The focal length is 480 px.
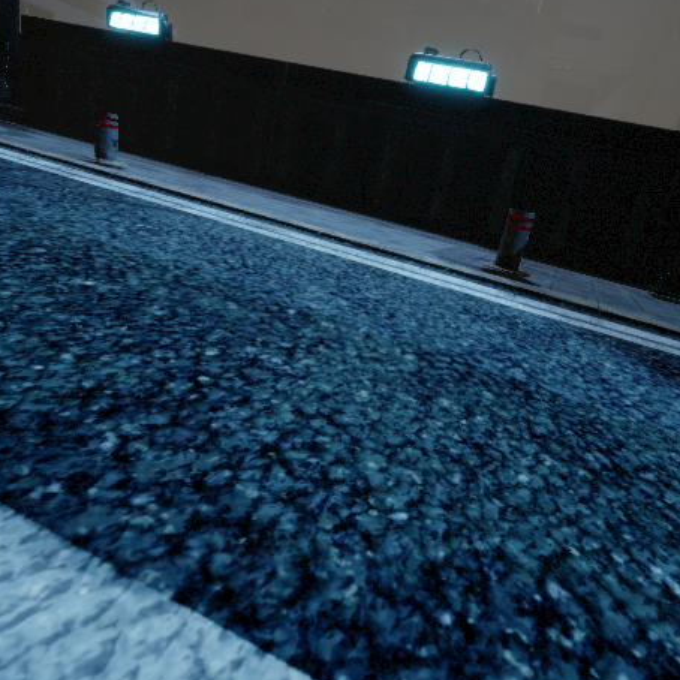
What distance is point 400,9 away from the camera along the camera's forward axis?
59260 millimetres

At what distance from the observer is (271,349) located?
1571 millimetres

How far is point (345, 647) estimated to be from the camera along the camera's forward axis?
2.08 feet

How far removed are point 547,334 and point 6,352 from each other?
229 cm

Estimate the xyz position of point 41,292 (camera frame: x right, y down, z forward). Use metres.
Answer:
(-0.95, -0.15, 1.67)

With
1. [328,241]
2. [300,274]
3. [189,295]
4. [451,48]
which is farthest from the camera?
[451,48]

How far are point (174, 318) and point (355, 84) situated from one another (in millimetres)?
6974

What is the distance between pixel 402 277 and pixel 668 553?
2.46m

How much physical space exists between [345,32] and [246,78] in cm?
6182

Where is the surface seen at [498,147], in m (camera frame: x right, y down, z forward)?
(2.26, -2.72, 6.56)

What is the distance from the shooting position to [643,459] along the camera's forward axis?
51.0 inches

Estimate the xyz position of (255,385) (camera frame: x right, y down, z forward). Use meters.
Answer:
(-0.22, 0.12, 1.31)

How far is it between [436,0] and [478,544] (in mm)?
67284

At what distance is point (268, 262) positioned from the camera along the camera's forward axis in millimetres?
2803

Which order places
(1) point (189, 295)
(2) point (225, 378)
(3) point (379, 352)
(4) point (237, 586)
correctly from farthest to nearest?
(1) point (189, 295) > (3) point (379, 352) > (2) point (225, 378) > (4) point (237, 586)

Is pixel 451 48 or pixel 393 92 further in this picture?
pixel 451 48

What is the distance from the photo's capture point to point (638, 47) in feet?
161

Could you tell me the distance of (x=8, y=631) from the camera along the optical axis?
1.99ft

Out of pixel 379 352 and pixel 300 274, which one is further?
pixel 300 274

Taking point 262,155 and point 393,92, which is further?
point 262,155

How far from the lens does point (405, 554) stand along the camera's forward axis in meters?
0.81

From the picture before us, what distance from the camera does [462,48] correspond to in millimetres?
55342

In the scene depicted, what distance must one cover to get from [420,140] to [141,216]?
4.92m
